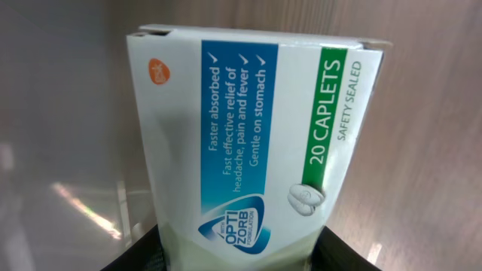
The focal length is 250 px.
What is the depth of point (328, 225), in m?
0.159
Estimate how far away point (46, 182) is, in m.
0.152
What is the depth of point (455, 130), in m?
0.137
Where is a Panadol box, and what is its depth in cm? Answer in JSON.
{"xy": [253, 96], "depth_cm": 5.0}
